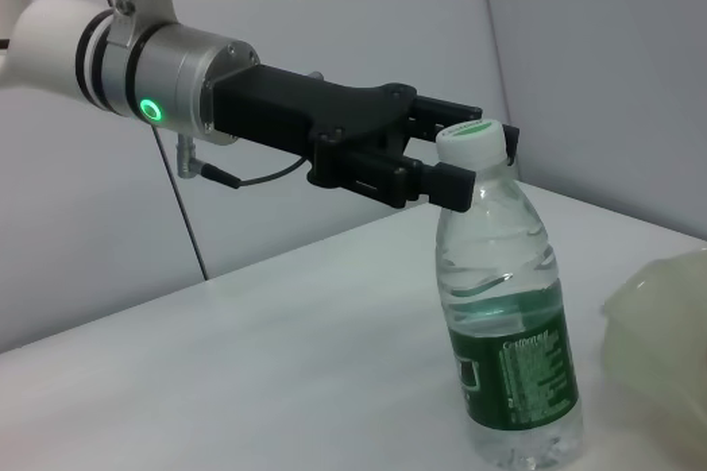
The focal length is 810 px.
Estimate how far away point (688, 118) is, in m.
0.613
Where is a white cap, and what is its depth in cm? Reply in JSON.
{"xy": [476, 146], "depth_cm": 36.6}
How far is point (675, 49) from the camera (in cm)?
60.1
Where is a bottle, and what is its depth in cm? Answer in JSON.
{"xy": [497, 270], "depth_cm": 37.5}
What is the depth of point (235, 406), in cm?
56.0
